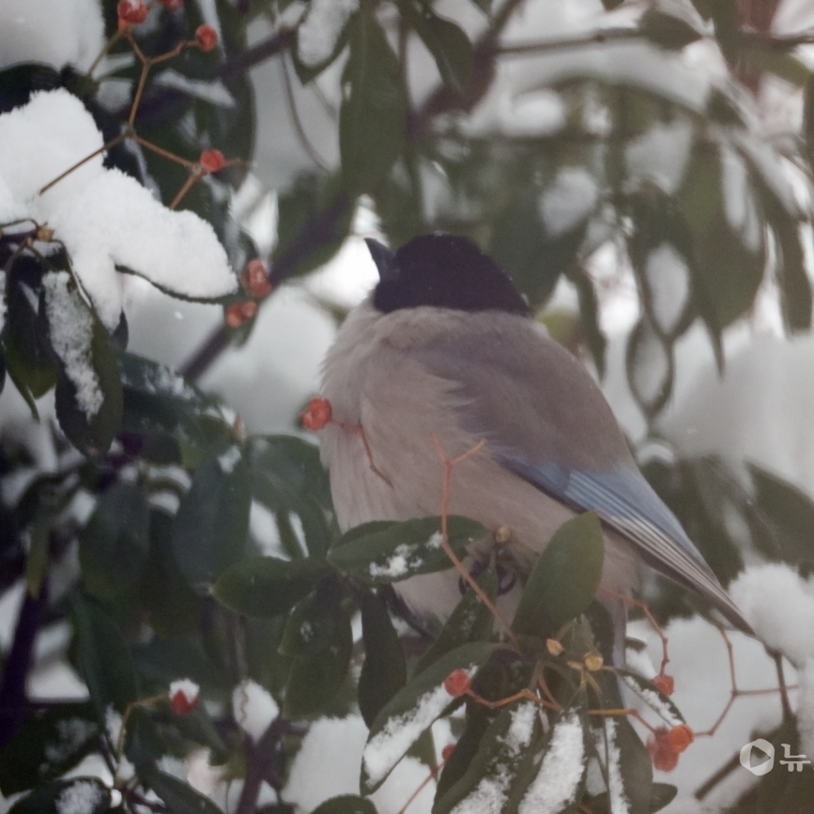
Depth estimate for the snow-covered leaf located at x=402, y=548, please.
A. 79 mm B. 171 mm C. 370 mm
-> C
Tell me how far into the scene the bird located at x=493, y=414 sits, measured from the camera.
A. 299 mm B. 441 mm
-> B
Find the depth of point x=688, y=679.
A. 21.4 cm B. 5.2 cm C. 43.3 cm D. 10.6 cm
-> C
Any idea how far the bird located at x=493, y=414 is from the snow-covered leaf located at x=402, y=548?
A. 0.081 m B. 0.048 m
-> A
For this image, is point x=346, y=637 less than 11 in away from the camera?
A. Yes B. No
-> B
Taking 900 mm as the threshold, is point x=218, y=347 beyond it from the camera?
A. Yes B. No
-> B
